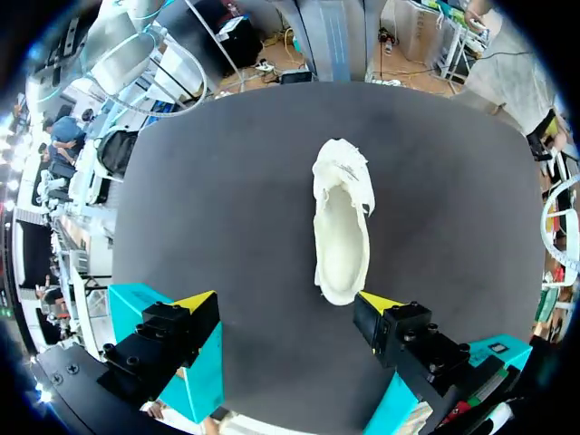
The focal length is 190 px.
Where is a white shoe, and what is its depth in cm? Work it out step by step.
Position in the image: (343, 227)
Endpoints: (314, 223), (366, 221)
Apparent size = sqrt((366 - 314)^2 + (223 - 221)^2) = 52 px
Real size: about 7.3 cm
Depth = focal length * real size / apparent size = 190 * 7.3 / 52 = 26.7 cm
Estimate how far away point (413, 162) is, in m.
0.33
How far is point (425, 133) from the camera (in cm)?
32.6
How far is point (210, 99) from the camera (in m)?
1.60
